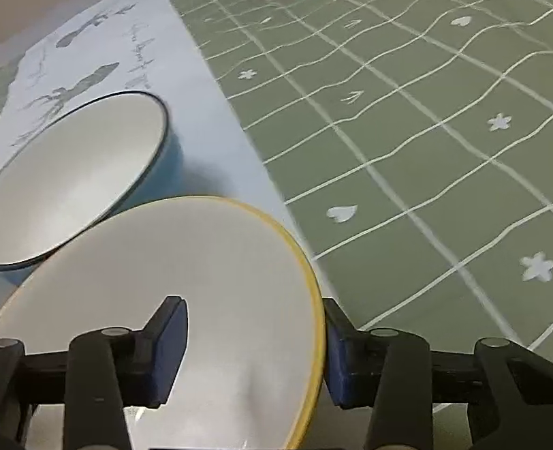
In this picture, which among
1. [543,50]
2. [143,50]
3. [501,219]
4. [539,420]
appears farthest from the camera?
[143,50]

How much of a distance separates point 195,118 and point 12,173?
0.478 ft

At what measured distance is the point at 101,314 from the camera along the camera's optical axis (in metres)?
0.183

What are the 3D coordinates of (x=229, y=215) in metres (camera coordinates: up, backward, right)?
(0.003, -0.165, -0.015)

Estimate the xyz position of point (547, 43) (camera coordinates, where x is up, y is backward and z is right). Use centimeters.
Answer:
(11.2, -27.9, 17.6)

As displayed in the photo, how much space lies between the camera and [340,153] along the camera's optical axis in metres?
0.283

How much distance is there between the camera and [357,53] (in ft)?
1.177

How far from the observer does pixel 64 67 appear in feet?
2.192

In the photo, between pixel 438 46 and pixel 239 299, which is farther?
pixel 438 46

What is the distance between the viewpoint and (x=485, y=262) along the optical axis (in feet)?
0.637

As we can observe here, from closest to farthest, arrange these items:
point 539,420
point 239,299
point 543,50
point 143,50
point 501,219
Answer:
point 539,420, point 239,299, point 501,219, point 543,50, point 143,50

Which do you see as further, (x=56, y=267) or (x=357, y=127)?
(x=357, y=127)

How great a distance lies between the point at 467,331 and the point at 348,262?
6.6 cm

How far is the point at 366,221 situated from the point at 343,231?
1.2 centimetres

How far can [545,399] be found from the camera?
74mm

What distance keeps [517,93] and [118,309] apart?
233mm

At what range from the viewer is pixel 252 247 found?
157 millimetres

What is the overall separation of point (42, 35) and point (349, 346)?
1058 mm

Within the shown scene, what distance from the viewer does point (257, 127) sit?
33.7cm

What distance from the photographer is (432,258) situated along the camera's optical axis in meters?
0.207

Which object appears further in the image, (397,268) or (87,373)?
(397,268)

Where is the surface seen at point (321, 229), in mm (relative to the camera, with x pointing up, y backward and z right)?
(-2, -246, 22)

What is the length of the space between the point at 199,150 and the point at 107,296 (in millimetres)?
178
